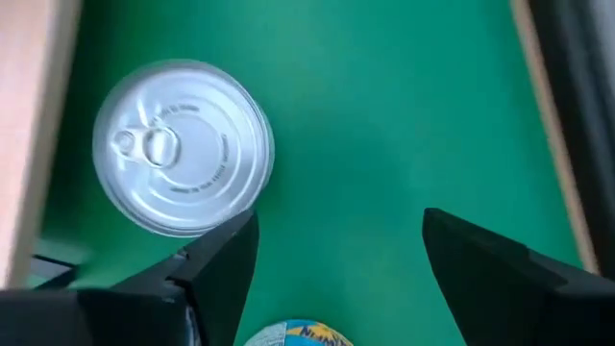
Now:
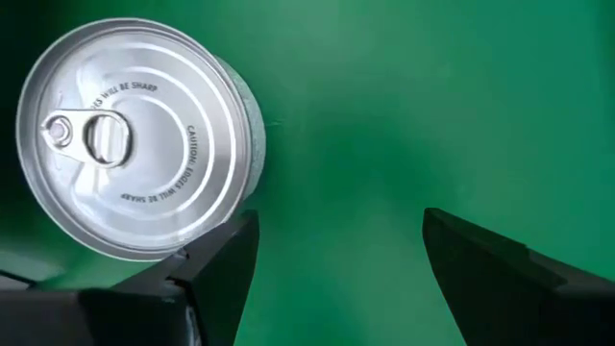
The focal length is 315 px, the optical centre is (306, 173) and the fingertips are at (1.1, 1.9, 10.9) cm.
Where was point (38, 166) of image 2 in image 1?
[108, 168]
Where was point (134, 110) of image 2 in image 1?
[181, 125]
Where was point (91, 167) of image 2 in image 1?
[147, 168]
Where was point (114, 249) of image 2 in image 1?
[161, 229]
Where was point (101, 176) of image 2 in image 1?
[154, 174]
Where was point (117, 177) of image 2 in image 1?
[167, 175]
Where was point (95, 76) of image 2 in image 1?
[155, 102]
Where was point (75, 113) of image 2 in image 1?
[137, 129]
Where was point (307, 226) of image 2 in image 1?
[307, 212]
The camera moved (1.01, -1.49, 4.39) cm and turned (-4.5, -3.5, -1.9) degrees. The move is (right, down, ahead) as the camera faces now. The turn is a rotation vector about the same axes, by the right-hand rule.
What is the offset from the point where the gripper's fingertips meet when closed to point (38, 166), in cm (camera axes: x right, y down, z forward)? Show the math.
In image 1: (108, 168)
Lens distortion: small
Corrected for the turn = (108, 168) rotated by (4.5, 3.5, 1.9) degrees = (134, 138)
Shift in x = 134 - 38 = 96 px
Pixels from centre = 134 - 306 = -172 px
Depth = (focal length * move right - pixels from centre * move ahead) / shift = (315 * 1.01 - (-172) * 4.39) / 96 = (318.15 - (-755.08)) / 96 = 1073.23 / 96 = 11.2 cm
Right of the camera ~ -9.7 cm
Down from the camera ~ -0.3 cm
From the fingertips = (right, down, depth) - fingertips = (-9.7, -0.3, 11.2) - (1.1, 1.9, 10.9) = (-10.8, -2.2, 0.3) cm
Between the fingers? no
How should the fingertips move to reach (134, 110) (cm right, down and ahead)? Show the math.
In image 1: (181, 125)
Lens distortion: small
Corrected for the turn = (181, 125) rotated by (4.5, 3.5, 1.9) degrees = (203, 97)
Shift in x = 203 - 134 = 69 px
Pixels from centre = 203 - 306 = -103 px
Depth = (focal length * move right - pixels from centre * move ahead) / shift = (315 * 1.01 - (-103) * 4.39) / 69 = (318.15 - (-452.17)) / 69 = 770.32 / 69 = 11.2 cm
Right of the camera = (x - centre x) * depth / focal length = (134 - 306) * 11.2 / 315 = -6.1 cm
Down from the camera = (y - centre y) * depth / focal length = (110 - 173) * 11.2 / 315 = -2.2 cm
From the fingertips = (right, down, depth) - fingertips = (-6.1, -2.2, 11.2) - (1.1, 1.9, 10.9) = (-7.2, -4.1, 0.3) cm
Between the fingers? no
